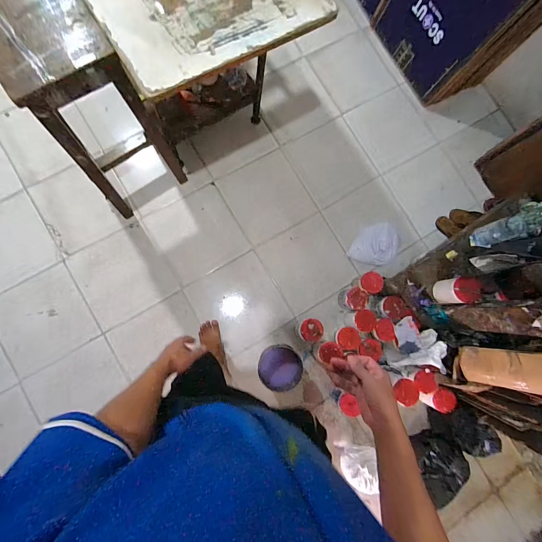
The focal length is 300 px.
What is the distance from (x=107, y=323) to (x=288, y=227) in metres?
1.00

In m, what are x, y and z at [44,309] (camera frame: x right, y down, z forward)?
(-1.077, 0.185, 1.421)

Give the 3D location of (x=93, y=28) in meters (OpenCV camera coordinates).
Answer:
(-0.488, -0.668, 0.825)

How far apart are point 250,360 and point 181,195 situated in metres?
0.92

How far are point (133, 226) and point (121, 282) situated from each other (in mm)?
284

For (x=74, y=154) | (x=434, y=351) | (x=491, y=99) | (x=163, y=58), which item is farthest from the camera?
(x=491, y=99)

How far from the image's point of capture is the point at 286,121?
167.8 cm

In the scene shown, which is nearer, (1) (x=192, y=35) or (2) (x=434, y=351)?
(1) (x=192, y=35)

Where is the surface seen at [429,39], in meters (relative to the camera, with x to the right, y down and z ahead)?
(0.833, -1.214, 1.571)

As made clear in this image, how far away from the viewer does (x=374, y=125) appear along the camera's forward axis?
2048mm

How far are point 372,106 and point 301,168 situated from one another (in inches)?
33.10

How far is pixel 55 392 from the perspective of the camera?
1326 mm

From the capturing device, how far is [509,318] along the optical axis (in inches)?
39.50

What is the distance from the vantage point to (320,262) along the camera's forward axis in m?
1.59

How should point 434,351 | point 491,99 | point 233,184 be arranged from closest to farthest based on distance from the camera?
point 434,351 < point 233,184 < point 491,99

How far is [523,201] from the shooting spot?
1.47 m

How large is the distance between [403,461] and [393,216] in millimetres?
1397

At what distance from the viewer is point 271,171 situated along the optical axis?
1.62 meters

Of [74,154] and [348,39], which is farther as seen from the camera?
[348,39]

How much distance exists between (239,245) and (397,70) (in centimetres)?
143.3

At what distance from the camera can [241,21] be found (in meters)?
0.81

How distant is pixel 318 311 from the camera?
1549mm

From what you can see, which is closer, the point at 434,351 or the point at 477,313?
the point at 477,313
